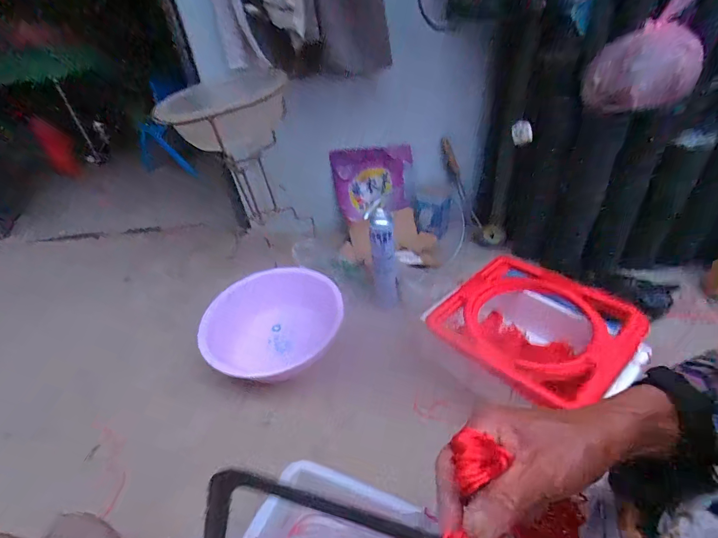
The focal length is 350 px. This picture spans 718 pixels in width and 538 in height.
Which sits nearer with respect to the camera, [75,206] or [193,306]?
[75,206]

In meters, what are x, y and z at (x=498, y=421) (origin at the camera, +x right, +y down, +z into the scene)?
(0.099, 0.108, 0.251)

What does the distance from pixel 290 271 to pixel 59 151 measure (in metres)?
0.79

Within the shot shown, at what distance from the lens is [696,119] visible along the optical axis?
2.768 feet

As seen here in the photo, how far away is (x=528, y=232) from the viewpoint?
1224 mm

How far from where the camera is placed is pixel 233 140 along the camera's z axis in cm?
108.3

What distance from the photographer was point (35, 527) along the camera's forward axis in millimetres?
672

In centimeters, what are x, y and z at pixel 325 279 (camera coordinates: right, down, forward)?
(-10.5, 3.3, 110.3)

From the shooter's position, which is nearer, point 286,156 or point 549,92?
point 549,92

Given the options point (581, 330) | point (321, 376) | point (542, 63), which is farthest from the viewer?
point (321, 376)

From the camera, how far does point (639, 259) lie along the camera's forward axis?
1.08 m

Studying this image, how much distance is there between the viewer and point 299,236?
1376 millimetres

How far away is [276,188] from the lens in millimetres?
1245

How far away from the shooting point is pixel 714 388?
10.45 inches

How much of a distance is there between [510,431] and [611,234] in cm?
109.6

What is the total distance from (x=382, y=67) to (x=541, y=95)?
0.42m

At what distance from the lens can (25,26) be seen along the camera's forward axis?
837 mm

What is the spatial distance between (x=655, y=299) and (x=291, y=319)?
3.395 feet

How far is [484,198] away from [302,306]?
697mm

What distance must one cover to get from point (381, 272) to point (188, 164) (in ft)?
2.34

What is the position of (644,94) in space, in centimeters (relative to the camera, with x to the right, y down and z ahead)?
(64.5, -39.4, 79.9)

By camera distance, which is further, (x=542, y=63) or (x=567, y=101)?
(x=567, y=101)

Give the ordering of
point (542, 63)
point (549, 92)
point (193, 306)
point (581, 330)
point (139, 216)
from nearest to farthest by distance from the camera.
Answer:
point (542, 63)
point (549, 92)
point (581, 330)
point (139, 216)
point (193, 306)
